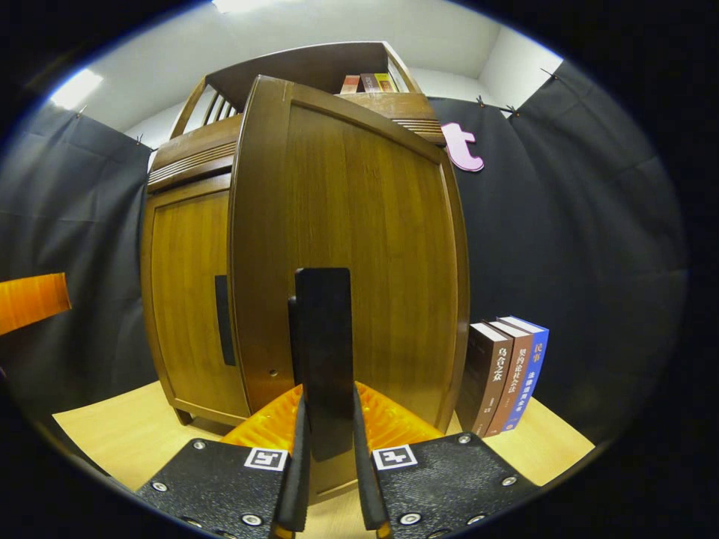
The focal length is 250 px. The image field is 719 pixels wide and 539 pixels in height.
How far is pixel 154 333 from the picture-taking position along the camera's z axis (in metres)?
0.326

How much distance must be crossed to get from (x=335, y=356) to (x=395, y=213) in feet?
0.564

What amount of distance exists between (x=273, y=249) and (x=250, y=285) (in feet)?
0.098

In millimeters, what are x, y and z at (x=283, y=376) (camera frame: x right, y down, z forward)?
(-49, 82, 141)

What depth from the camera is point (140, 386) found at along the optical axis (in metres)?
0.594

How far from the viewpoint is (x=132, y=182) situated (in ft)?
2.481

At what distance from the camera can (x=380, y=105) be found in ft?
1.050

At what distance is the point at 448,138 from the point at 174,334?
117.8 cm

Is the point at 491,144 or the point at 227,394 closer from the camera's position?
the point at 227,394

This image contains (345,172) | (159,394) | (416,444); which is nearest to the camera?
(416,444)

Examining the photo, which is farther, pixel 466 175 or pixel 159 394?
pixel 466 175

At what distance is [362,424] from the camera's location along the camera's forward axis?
0.091 meters

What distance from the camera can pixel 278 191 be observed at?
0.490 feet

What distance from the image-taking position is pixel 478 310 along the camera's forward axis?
820mm

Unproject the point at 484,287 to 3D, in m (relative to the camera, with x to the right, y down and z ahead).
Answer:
(0.475, 0.074, 0.819)

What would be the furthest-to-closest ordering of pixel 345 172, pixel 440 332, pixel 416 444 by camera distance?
pixel 440 332 → pixel 345 172 → pixel 416 444

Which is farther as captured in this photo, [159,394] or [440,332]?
[159,394]

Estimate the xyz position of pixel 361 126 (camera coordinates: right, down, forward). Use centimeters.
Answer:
(0.8, -16.9, 21.0)

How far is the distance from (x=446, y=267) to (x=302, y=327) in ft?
0.766

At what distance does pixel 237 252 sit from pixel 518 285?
97.9 cm

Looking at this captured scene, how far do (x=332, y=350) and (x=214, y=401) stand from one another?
41.3 cm

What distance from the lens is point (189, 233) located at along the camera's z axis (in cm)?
32.8

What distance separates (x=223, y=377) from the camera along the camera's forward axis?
1.085 ft
